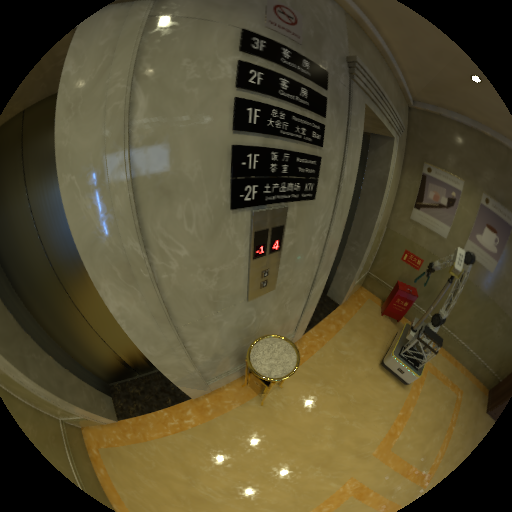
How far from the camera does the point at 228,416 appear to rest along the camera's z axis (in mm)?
1047

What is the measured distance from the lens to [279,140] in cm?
50.9

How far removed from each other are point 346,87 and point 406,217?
6.568 feet

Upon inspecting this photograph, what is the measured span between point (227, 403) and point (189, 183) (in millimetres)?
1666

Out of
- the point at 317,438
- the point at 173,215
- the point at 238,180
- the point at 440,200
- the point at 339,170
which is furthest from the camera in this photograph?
the point at 440,200

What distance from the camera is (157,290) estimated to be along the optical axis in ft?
1.665

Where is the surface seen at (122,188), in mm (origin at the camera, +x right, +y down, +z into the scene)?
(-317, -160, 312)

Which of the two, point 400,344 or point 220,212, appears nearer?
point 220,212

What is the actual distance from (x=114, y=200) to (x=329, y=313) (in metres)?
2.408

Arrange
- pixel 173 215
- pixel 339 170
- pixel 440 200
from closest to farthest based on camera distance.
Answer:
pixel 173 215, pixel 339 170, pixel 440 200

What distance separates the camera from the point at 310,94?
448 mm

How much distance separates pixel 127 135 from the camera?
0.844ft

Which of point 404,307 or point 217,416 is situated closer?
point 217,416

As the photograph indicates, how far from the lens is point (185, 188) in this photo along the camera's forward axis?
0.427 m

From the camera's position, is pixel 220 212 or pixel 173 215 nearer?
pixel 173 215

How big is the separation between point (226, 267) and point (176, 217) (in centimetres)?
27.8

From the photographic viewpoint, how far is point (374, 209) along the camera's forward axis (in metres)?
1.519

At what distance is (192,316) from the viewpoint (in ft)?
2.212

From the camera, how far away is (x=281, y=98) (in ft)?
1.350

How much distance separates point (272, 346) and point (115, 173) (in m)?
1.095

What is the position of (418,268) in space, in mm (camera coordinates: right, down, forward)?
(2253, 173, 1697)

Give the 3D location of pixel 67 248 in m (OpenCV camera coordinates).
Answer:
(-0.945, -0.038, 0.515)

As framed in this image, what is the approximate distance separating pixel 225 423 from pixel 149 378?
2.782 ft
